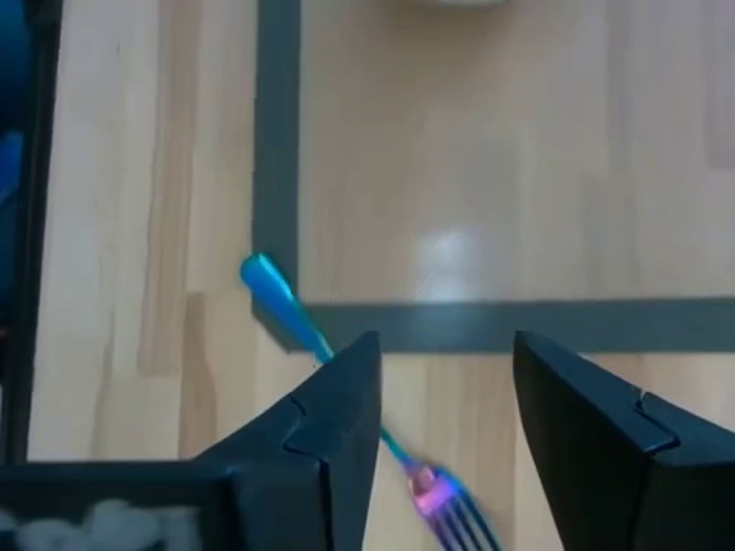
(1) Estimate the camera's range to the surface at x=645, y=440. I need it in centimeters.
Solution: 5.9 centimeters
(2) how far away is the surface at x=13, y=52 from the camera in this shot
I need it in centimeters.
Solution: 33.1 centimeters
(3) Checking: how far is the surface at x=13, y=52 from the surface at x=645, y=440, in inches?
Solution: 16.0 inches
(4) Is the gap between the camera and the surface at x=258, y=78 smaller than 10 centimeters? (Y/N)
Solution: N
